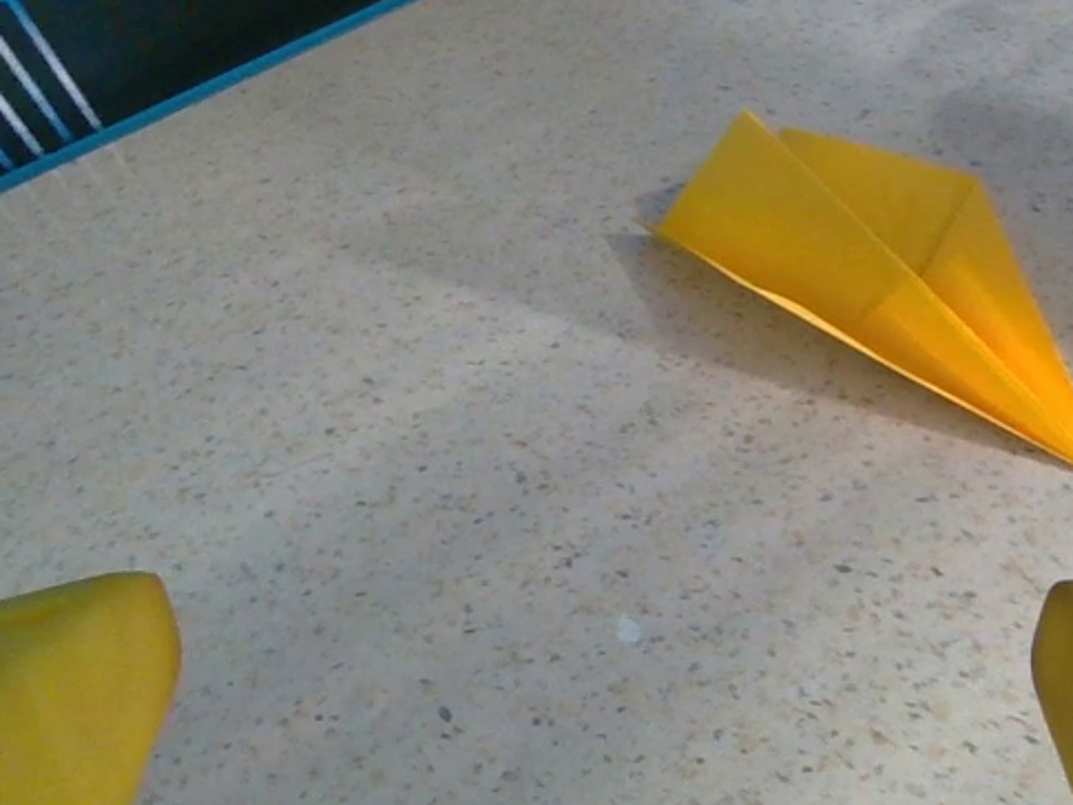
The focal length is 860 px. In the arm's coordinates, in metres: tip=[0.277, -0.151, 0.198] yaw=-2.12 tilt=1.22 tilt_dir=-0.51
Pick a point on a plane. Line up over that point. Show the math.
Plane: pixel (877, 279)
Spot straight below the gripper: below the picture
Offset right in the picture ≈ 0.086 m
Offset up in the picture ≈ 0.192 m
Picture right, in the arm's axes = (cos(yaw), sin(yaw)) = (cos(-2.12), sin(-2.12)) = (-0.522, -0.853)
Picture up, in the arm's axes = (-sin(yaw), cos(yaw)) = (0.853, -0.522)
Move = offset right × picture right + offset up × picture up = 0.086 × (-0.522, -0.853) + 0.192 × (0.853, -0.522) = (0.119, -0.174) m
Goal = tip + move = (0.277, -0.151) + (0.119, -0.174) = (0.396, -0.325) m
Length of the move = √(0.119² + (-0.174)²) = 0.211 m
Lined up to begin with (within 0.02 m)? 0.211 ≥ 0.02, so no
